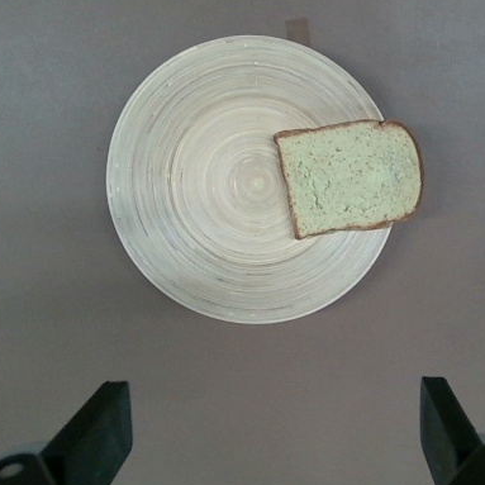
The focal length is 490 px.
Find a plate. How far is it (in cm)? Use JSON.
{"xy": [191, 185], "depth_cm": 53.6}
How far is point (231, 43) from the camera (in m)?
0.489
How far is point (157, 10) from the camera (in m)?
0.515
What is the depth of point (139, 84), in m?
0.530
